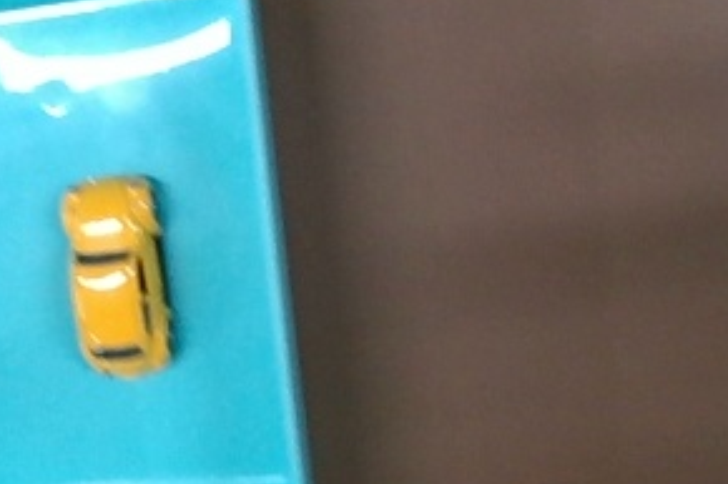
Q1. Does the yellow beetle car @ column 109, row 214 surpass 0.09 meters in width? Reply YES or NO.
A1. NO

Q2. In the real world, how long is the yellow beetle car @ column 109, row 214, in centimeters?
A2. 10.2

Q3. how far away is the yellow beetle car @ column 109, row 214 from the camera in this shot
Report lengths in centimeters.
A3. 48.9

